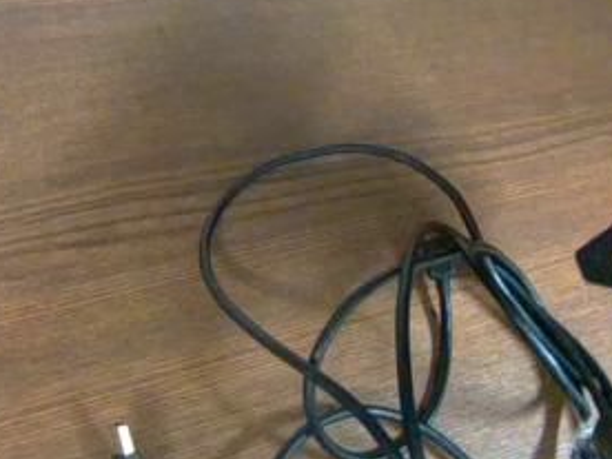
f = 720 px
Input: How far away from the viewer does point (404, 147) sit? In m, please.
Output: Roughly 0.449 m
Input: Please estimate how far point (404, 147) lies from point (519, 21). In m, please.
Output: Roughly 0.168 m
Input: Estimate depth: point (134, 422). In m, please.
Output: Roughly 0.328 m
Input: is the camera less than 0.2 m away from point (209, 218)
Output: No
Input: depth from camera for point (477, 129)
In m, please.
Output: Roughly 0.474 m
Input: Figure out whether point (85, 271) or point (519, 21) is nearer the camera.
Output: Point (85, 271)
